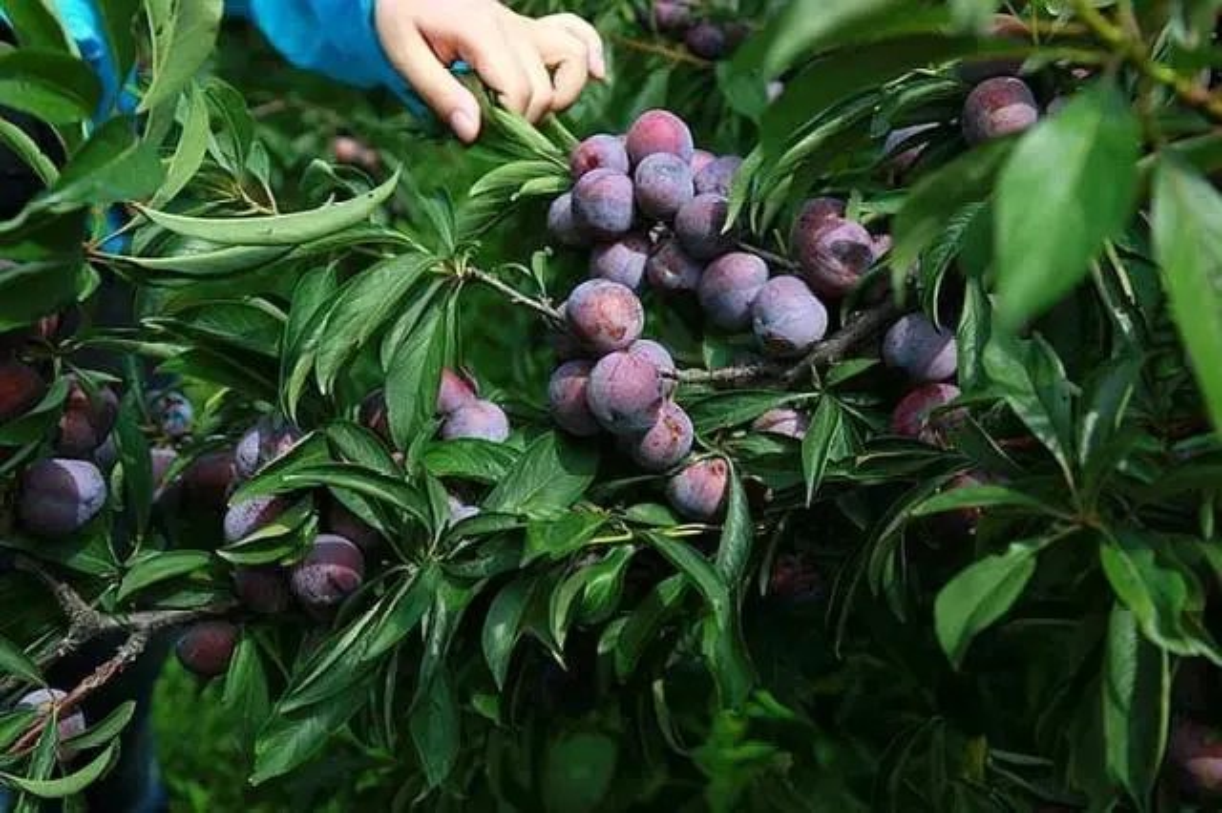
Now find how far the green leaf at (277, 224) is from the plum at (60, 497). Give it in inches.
7.7 in
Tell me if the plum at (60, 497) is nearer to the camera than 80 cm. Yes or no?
no
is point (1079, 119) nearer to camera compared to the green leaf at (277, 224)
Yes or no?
yes
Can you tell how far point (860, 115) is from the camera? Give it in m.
1.234 m
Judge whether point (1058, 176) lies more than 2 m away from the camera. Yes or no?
no
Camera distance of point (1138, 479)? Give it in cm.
108.0 cm
